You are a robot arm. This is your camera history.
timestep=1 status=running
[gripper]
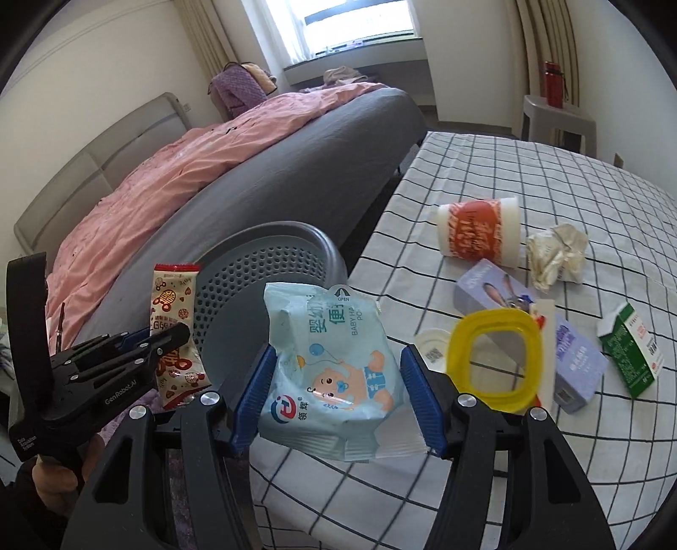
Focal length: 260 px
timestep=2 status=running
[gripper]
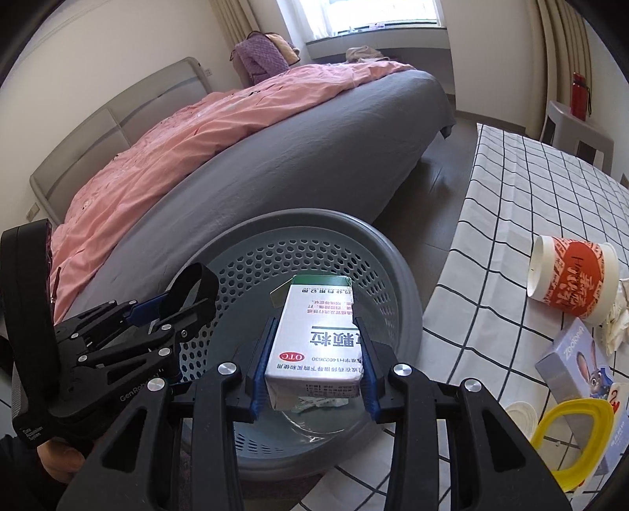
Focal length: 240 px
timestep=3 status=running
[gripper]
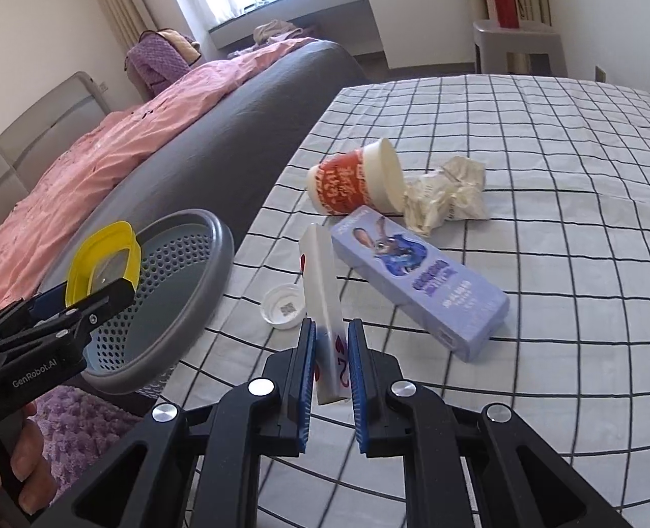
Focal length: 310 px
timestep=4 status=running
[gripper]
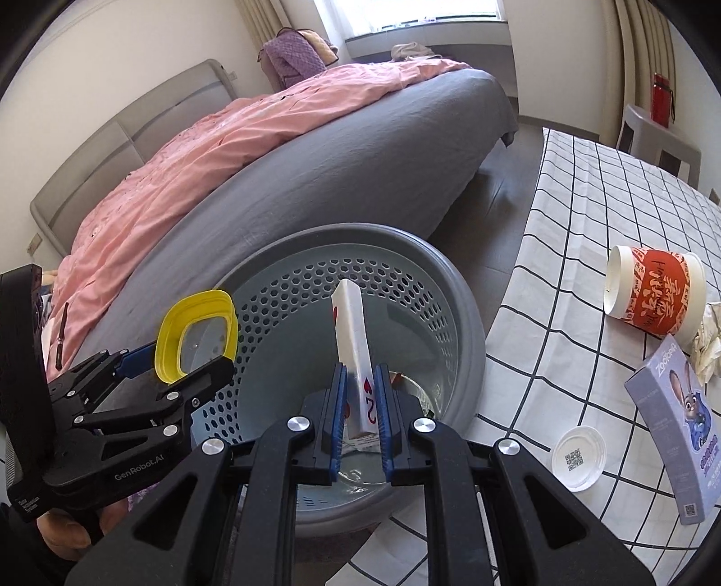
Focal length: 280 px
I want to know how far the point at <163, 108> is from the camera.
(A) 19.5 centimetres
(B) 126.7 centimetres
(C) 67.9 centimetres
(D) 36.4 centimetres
B

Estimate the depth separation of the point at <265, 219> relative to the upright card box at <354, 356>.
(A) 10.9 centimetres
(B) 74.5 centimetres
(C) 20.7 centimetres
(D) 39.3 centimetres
C

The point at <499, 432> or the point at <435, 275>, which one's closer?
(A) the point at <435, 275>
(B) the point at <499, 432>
B

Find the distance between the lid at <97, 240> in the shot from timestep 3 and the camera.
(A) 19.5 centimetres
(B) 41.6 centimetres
A

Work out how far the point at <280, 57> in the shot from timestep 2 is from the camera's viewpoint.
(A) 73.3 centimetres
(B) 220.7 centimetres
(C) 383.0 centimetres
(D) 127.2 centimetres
D

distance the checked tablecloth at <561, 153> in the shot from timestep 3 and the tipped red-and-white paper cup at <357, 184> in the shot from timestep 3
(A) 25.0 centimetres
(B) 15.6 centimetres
A

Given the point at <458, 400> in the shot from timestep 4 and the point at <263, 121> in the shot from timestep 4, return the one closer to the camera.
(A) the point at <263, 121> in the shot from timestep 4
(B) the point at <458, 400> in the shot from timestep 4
B

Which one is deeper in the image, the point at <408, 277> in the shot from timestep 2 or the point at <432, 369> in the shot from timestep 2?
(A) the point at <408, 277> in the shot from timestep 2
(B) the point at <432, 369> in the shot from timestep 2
A

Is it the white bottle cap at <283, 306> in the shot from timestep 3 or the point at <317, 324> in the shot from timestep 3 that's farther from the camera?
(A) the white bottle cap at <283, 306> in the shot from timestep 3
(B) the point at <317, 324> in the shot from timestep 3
A

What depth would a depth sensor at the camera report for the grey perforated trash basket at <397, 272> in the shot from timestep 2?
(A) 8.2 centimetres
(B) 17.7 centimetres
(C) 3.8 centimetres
B

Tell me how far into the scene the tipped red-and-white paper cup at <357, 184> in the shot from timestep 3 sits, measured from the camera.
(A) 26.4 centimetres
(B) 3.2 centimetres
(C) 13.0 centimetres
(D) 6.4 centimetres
A

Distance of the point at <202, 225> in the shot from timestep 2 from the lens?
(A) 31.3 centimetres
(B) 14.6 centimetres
A

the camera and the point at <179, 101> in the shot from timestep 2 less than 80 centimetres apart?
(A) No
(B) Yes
A

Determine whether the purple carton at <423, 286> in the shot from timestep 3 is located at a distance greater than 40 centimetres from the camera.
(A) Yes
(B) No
B

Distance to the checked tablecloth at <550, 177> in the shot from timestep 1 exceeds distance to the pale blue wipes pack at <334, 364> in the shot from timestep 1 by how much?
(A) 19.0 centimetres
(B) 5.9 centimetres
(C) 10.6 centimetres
A

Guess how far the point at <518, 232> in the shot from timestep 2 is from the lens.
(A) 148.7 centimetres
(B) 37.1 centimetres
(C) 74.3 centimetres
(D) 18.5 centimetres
D

